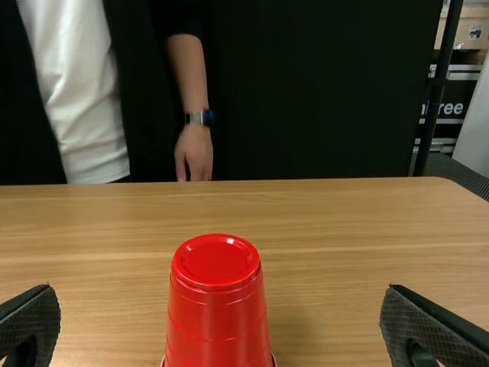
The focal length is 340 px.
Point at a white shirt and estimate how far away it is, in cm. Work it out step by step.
Location: (59, 2)
Edge pixels: (38, 80), (115, 64)
Size in pixels = sqrt((115 - 38)**2 + (80 - 64)**2) = 79 px
True size ~ 13.6 cm
Distance from the camera = focal length * true size / size in pixels = 340 * 13.6 / 79 = 58.5 cm
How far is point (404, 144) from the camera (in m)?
0.855
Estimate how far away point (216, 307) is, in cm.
20.7
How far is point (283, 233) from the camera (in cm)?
47.4
